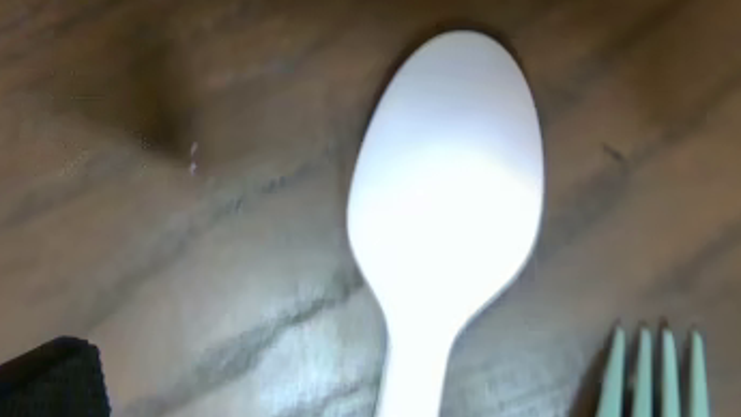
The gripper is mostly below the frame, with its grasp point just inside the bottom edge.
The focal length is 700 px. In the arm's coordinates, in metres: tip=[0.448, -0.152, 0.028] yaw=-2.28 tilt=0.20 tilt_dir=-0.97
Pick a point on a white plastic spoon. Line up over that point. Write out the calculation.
White plastic spoon: pixel (443, 213)
Spot straight below the gripper: (416, 298)
Error right in the picture ≈ 0.005 m
Error up in the picture ≈ 0.017 m
Picture right, in the arm's axes = (cos(yaw), sin(yaw)) = (cos(-2.28), sin(-2.28)) = (-0.651, -0.759)
Picture up, in the arm's axes = (-sin(yaw), cos(yaw)) = (0.759, -0.651)
Move = error right * picture right + error up * picture up = 0.005 * (-0.651, -0.759) + 0.017 * (0.759, -0.651) = (0.010, -0.015) m
Goal = tip + move = (0.448, -0.152) + (0.010, -0.015) = (0.458, -0.167) m
Distance to move = sqrt(0.010^2 + (-0.015)^2) = 0.018 m
Lined up to begin with (within 0.02 m)? 0.018 < 0.02, so yes
